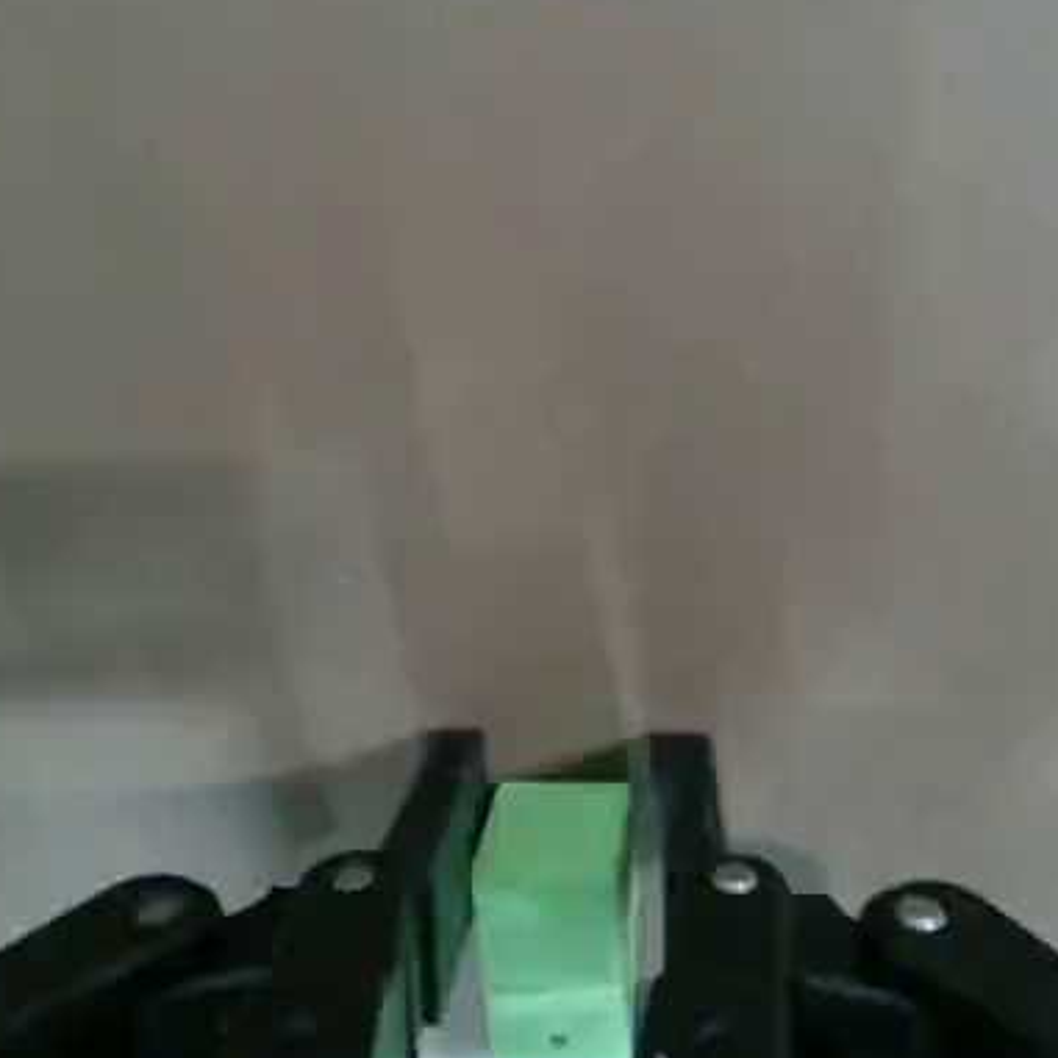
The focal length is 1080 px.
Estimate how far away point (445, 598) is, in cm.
14.8
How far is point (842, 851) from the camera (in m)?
0.159
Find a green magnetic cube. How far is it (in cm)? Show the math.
Pixel: (553, 914)
Edges: (473, 937), (640, 937)
Size in pixels = 640 - 473 = 167 px
Real size ≈ 2.1 cm
Depth = focal length × real size / size in pixels = 1080 × 2.1 / 167 = 13.6 cm
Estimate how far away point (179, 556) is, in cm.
14.6
